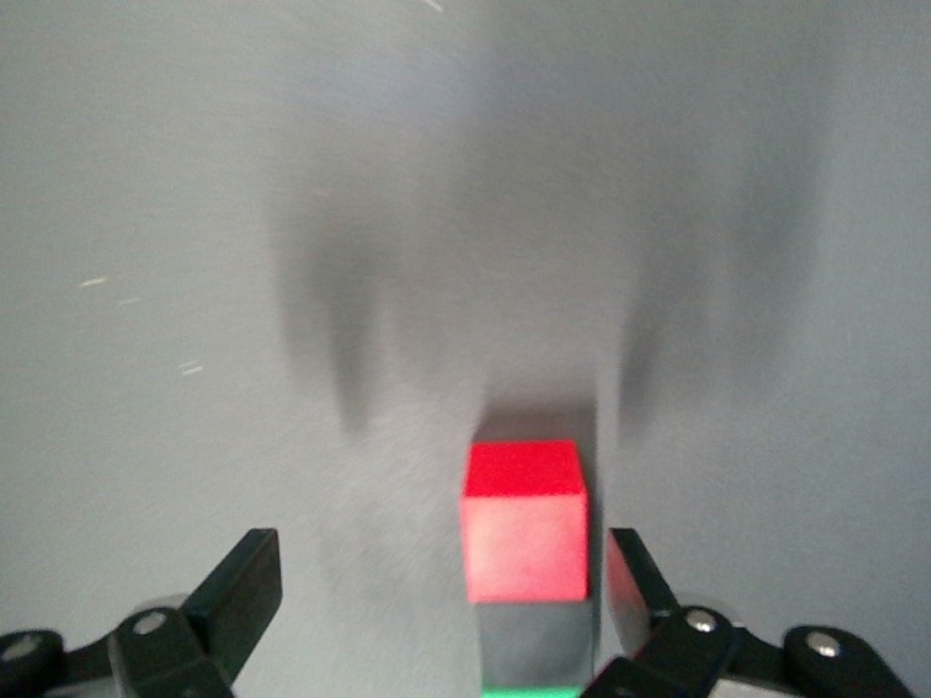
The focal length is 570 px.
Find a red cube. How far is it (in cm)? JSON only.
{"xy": [524, 516], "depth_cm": 15.2}
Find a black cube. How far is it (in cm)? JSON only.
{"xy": [537, 640], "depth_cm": 20.8}
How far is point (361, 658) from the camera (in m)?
0.214
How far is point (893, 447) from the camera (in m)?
0.185
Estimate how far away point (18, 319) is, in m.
0.185
